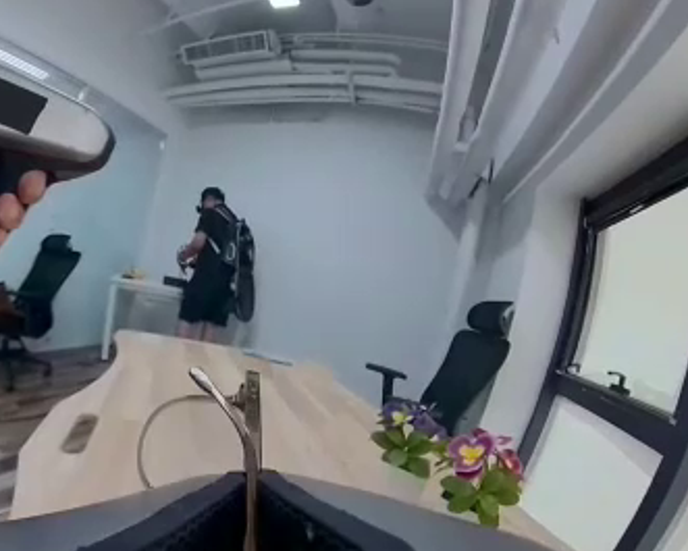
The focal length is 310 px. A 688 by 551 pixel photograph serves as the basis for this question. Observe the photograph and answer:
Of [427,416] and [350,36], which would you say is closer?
[427,416]

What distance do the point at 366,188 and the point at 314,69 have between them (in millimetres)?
1079

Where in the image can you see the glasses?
[252, 510]

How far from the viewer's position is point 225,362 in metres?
0.844

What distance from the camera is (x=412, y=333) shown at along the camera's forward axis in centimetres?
258.9

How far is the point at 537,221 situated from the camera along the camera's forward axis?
5.094ft

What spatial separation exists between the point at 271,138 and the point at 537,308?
2640mm

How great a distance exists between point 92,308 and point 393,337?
2.746 meters

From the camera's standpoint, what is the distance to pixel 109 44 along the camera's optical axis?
6.484 ft

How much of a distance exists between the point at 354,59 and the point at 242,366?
8.537ft

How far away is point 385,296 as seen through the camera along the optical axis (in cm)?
265.6

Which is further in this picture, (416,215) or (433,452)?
(416,215)

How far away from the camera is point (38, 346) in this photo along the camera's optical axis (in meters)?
1.748

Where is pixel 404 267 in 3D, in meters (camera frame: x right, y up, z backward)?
(0.493, 0.070, -2.669)

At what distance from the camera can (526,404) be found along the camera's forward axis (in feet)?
4.831

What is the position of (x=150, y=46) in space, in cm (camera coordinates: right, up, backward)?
(-171.8, 237.5, -242.5)

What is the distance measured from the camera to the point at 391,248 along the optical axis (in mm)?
2698

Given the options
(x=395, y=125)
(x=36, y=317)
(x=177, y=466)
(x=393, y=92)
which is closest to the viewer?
(x=177, y=466)
